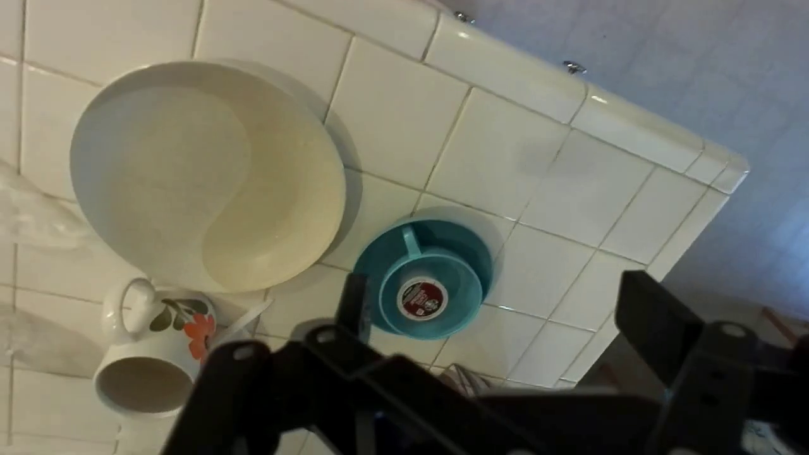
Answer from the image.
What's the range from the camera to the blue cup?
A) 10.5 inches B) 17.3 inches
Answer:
B
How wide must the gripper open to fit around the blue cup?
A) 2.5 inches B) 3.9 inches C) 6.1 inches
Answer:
B
